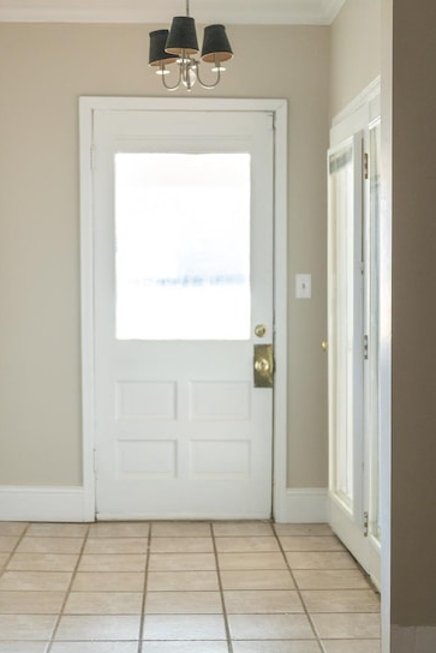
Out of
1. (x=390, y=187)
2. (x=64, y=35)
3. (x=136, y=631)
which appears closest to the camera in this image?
(x=390, y=187)

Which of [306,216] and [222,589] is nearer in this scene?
[222,589]

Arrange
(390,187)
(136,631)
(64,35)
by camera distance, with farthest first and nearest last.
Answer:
(64,35) → (136,631) → (390,187)

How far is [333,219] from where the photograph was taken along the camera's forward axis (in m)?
4.62

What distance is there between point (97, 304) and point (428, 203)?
2.35 metres

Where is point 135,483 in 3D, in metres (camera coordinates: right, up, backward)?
(-0.44, -0.82, -4.84)

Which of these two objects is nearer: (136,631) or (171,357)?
(136,631)

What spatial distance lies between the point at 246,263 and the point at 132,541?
1.52 m

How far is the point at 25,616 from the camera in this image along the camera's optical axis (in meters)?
3.47

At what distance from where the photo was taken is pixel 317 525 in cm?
480

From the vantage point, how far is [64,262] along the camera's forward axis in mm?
4727

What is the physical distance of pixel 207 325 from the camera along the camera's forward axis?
4803mm

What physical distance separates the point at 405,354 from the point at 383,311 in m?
0.15

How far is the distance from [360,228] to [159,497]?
1822mm

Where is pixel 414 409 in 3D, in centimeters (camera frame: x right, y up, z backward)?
(59, -25, -282)

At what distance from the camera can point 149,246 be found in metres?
4.75

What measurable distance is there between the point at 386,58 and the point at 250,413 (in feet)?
7.97

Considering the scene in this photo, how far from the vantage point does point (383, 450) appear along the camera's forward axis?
2.90 m

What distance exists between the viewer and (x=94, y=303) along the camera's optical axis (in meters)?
4.74

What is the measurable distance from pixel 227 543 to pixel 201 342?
1.03m

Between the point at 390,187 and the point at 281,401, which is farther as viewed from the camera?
the point at 281,401

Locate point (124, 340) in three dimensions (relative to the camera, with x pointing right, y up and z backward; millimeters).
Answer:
(-489, -72, -4792)

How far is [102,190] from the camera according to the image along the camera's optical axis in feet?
15.5
